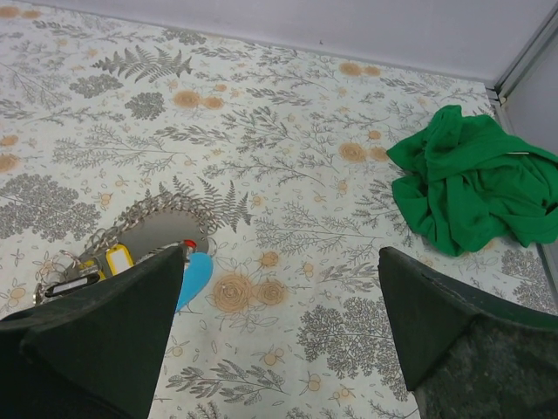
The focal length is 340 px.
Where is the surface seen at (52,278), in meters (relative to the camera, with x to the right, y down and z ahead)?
(-0.236, 0.066, 0.348)

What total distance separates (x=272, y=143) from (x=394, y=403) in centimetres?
34.4

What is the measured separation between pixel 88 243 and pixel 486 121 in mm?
486

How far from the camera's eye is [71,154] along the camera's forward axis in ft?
1.43

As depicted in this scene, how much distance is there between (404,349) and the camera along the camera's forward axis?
4.65 inches

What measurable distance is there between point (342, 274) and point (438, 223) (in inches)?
5.02

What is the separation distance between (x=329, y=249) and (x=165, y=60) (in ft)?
1.36

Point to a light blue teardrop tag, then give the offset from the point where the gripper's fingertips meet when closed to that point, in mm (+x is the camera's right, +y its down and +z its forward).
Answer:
(193, 278), offset (-93, 50, 211)

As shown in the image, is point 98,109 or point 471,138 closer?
point 471,138

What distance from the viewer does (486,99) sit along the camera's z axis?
59.6 centimetres

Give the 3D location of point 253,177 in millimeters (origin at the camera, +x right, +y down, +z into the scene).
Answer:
(-38, -47, 447)

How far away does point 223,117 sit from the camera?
0.50m

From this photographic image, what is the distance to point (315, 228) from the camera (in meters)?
0.41

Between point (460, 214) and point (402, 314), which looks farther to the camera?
point (460, 214)

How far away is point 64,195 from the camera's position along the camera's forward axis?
0.40 meters

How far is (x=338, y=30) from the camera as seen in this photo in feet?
2.00

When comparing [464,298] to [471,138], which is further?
[471,138]

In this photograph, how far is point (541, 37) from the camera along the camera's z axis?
0.56 m
